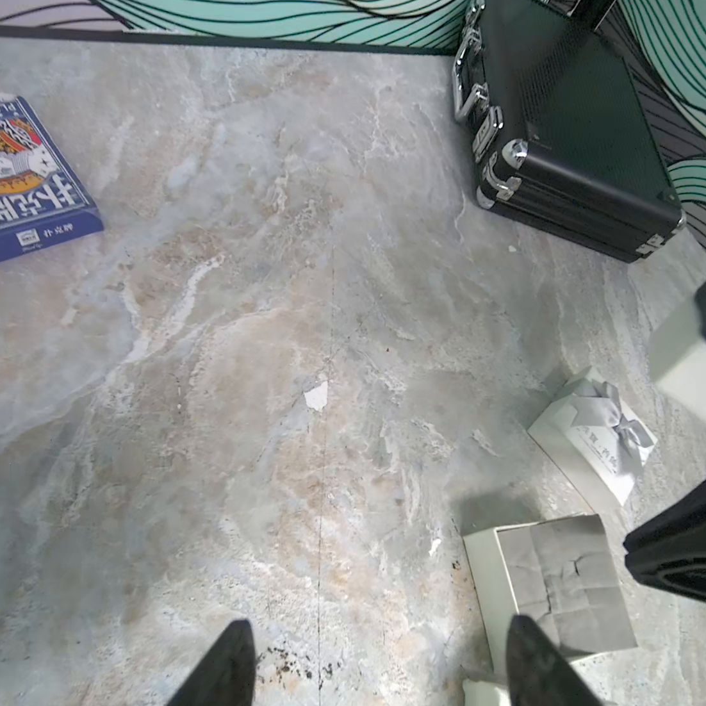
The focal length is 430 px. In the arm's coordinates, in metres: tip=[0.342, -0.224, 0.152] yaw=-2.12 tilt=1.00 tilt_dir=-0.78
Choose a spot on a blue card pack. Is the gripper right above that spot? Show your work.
Blue card pack: pixel (23, 200)
Going straight down, the gripper lands at: (284, 631)
Gap right in the picture ≈ -0.166 m
Gap up in the picture ≈ 0.198 m
Picture right, in the arm's axes = (cos(yaw), sin(yaw)) = (cos(-2.12), sin(-2.12)) = (-0.522, -0.853)
Picture up, in the arm's axes = (-sin(yaw), cos(yaw)) = (0.853, -0.522)
Move = gap right * picture right + gap up * picture up = -0.166 * (-0.522, -0.853) + 0.198 * (0.853, -0.522) = (0.256, 0.038) m
New position = tip + move = (0.342, -0.224) + (0.256, 0.038) = (0.598, -0.186) m
Distance to move = sqrt(0.256^2 + 0.038^2) = 0.259 m
Lined up (within 0.02 m)? 0.259 >= 0.02, so no
